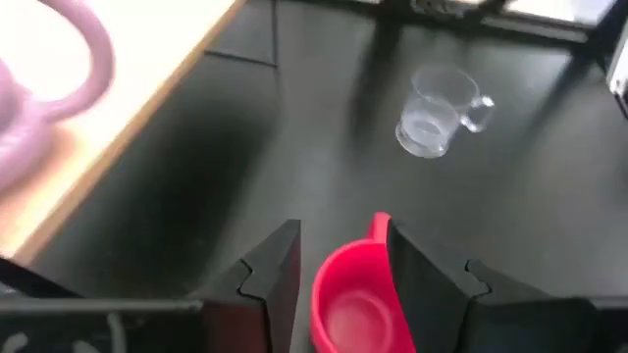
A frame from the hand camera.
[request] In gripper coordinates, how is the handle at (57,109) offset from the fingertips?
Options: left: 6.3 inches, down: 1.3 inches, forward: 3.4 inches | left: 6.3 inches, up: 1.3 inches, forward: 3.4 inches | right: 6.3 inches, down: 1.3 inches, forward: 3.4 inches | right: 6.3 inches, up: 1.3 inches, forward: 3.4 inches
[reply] left: 6.3 inches, up: 1.3 inches, forward: 3.4 inches
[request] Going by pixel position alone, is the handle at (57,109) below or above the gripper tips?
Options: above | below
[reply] above
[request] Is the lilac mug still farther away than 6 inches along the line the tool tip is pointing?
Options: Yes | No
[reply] No
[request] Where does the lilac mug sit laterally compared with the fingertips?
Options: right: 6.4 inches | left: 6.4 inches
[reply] left: 6.4 inches
